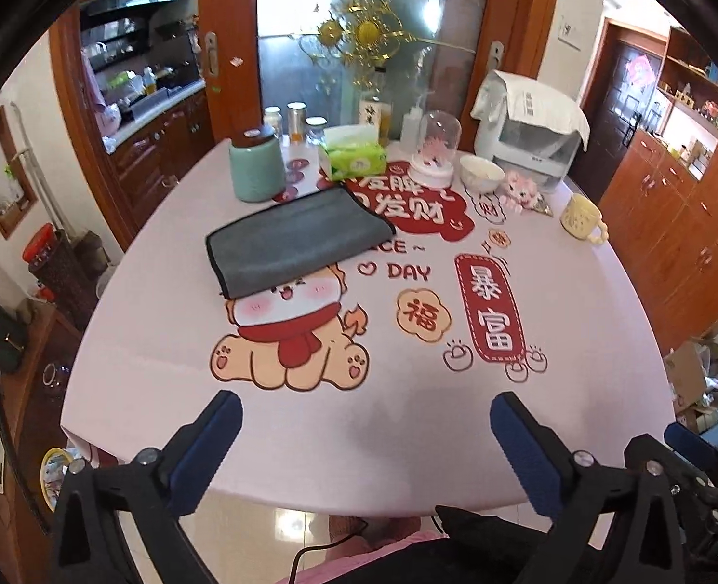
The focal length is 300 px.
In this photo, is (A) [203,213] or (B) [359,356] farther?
(A) [203,213]

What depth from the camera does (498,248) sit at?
0.529 meters

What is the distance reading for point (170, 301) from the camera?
1.330 feet

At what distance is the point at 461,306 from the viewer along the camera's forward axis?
1.425 feet

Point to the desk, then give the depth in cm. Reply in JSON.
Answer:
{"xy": [582, 321], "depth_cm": 43.3}

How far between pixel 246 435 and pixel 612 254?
903 millimetres

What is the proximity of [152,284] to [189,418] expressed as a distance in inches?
10.03

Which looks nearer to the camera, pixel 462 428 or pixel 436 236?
pixel 462 428

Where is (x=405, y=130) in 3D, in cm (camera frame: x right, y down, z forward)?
(12.3, -44.3, 72.0)

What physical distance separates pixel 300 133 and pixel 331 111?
0.421ft

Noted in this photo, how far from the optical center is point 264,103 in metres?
0.737

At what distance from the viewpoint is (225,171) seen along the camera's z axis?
0.652m

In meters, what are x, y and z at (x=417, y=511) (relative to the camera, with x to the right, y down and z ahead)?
(0.065, 0.241, 0.258)

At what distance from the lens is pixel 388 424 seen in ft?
1.055

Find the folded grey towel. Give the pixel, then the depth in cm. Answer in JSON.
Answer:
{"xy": [295, 246], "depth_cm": 47.1}

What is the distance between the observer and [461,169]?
0.617m

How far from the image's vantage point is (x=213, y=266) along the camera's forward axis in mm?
418

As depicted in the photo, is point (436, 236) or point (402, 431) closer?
point (402, 431)

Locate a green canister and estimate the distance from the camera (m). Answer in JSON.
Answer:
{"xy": [257, 169], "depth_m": 0.506}

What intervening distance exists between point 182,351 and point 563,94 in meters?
0.977
